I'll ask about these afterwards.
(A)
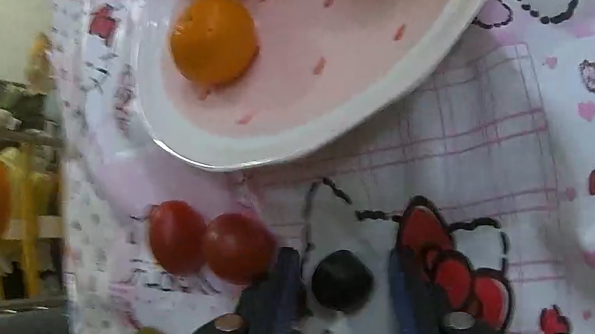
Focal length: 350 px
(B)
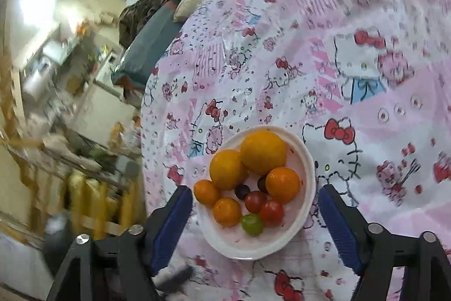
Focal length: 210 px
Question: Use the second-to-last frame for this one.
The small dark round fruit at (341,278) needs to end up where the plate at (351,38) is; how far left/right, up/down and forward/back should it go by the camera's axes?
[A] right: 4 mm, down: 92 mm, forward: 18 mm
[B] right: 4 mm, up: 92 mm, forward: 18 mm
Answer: B

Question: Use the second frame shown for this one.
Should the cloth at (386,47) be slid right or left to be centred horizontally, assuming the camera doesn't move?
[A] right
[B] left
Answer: B

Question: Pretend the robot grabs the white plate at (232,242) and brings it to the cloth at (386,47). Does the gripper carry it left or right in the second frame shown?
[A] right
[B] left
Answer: A

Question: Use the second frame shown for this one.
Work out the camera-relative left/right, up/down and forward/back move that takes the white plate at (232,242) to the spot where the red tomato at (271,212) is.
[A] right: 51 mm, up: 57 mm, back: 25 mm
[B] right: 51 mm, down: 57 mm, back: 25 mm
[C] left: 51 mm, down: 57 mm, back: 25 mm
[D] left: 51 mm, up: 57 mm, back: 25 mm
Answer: A

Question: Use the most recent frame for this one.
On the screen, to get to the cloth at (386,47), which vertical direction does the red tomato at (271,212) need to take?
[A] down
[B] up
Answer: B

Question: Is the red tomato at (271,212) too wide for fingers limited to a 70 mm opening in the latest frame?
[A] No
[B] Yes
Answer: A

